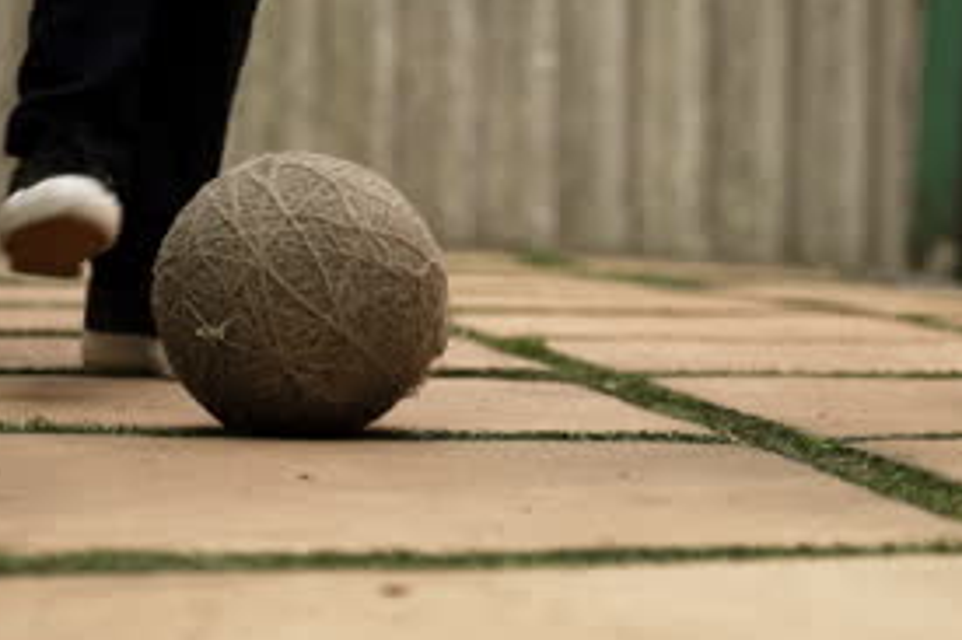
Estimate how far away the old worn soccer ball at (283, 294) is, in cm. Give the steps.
Opposite edges: (151, 294), (449, 294)
Real size ~ 25.9 cm
Size in the image = 449 - 151 = 298 px
Focal length ~ 1910 px
Depth = focal length * real size / size in the image = 1910 * 25.9 / 298 = 166.0 cm
